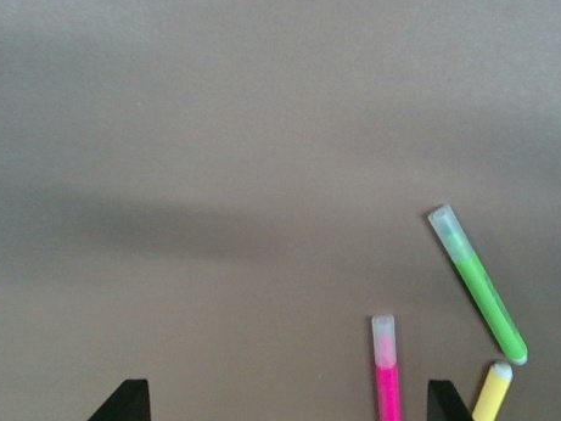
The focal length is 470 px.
Q: Please report the distance between the lens and point (275, 118). I need it in cm. Roughly is fine.
A: 28 cm
Q: Please report the distance between the lens and point (140, 185). I need it in cm. Roughly is fine.
A: 30 cm
Q: Please report the distance between the lens and point (72, 65). I need it in cm. Roughly is fine.
A: 28 cm
